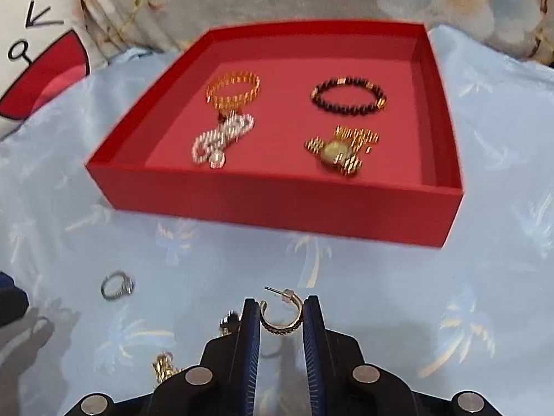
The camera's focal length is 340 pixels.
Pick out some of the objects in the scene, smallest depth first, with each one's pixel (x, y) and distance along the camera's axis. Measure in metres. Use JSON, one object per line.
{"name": "gold jewelry piece", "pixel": [163, 367], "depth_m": 0.158}
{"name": "red box", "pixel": [408, 189], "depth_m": 0.159}
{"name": "silver ring", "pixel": [126, 287], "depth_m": 0.195}
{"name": "gold jewelry piece", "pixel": [340, 154], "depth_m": 0.232}
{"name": "black bead bracelet", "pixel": [380, 104], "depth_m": 0.276}
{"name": "gold bangle", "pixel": [223, 105], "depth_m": 0.313}

